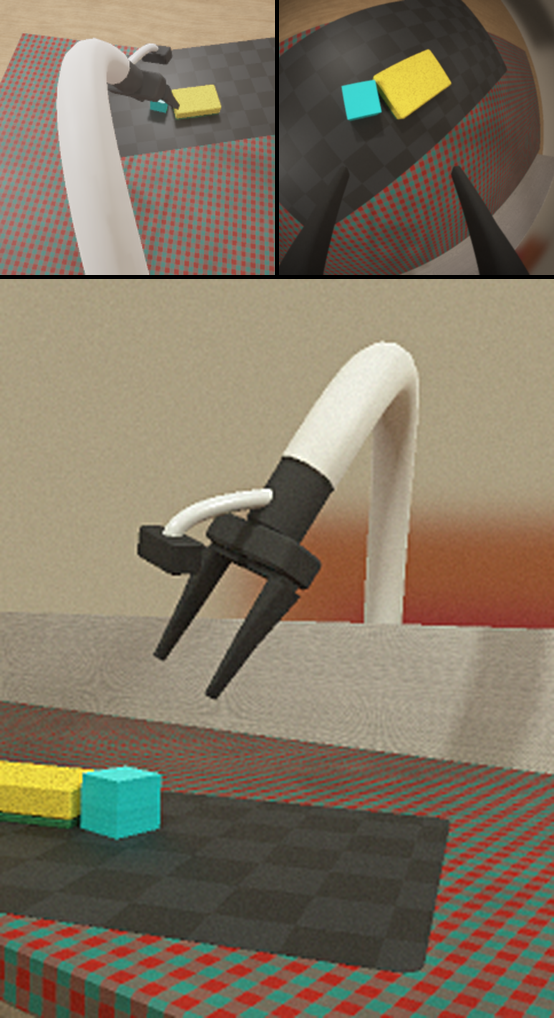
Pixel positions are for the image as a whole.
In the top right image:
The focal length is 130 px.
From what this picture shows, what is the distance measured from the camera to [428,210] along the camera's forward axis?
0.775 ft

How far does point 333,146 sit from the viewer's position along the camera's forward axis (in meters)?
0.156

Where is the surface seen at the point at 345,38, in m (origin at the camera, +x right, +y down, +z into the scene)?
(-0.108, -0.160, 0.144)

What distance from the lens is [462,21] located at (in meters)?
0.245

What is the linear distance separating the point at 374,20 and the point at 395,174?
27.4cm

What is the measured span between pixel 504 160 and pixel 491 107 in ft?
0.596

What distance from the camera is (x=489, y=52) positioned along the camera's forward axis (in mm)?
290

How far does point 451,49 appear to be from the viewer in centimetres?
23.0

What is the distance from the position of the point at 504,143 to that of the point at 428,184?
0.901 ft

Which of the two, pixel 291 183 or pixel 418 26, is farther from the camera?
pixel 418 26

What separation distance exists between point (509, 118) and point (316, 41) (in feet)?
1.674

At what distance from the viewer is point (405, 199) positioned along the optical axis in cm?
21.2

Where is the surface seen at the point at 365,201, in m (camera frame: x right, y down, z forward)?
(-0.080, 0.104, 0.182)

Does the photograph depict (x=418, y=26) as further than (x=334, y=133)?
Yes

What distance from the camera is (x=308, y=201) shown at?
0.460 feet

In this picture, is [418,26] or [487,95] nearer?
[418,26]

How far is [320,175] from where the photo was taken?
0.490 feet
